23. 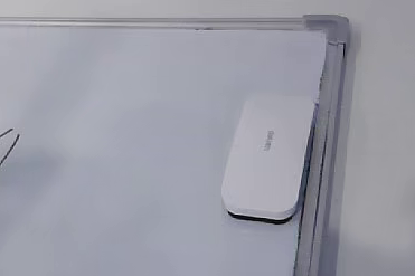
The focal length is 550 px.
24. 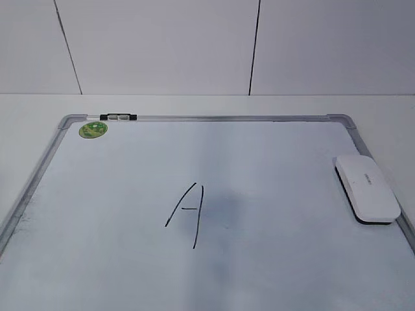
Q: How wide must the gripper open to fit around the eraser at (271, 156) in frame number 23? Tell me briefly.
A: 2.5 in wide.
